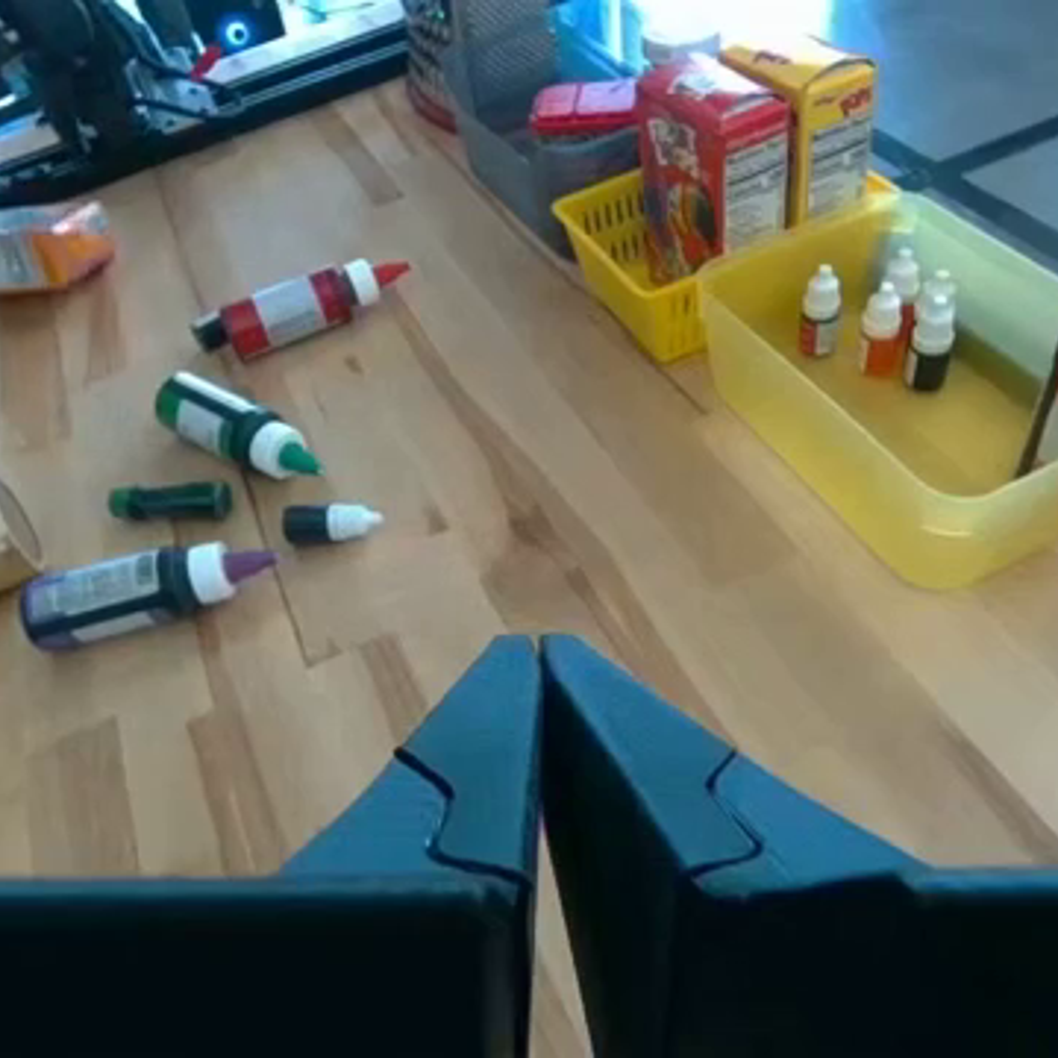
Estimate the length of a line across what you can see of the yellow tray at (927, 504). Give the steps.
Physical size: about 13.7 cm
Edges: (813, 486), (1036, 264)
Size in the image = sqrt((1036 - 813)^2 + (486 - 264)^2) = 315 px
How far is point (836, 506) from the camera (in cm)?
42.3
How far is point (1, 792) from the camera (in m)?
0.412
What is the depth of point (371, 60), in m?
0.824
